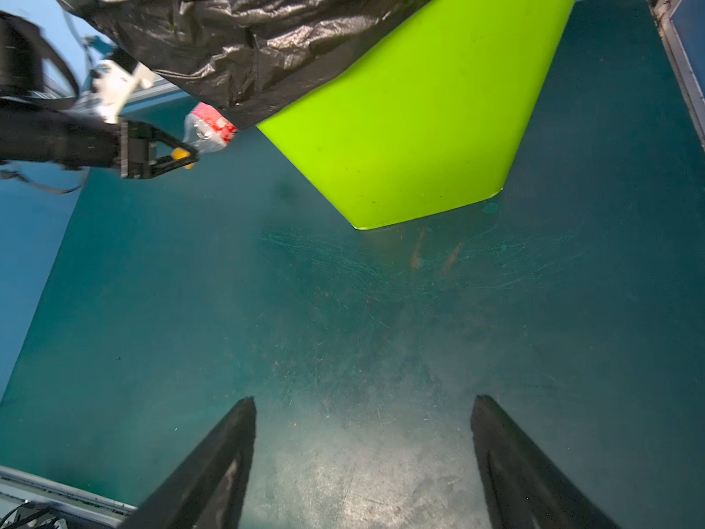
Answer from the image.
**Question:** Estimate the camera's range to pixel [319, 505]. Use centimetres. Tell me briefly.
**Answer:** Pixel [319, 505] lies at roughly 37.4 cm from the camera.

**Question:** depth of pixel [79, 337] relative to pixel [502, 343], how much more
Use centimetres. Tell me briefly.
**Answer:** The additional distance from the camera to pixel [79, 337], beyond pixel [502, 343], is 22.5 cm.

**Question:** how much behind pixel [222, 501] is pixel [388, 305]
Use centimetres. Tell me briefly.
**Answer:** The depth of pixel [388, 305] exceeds that of pixel [222, 501] by 32.4 cm.

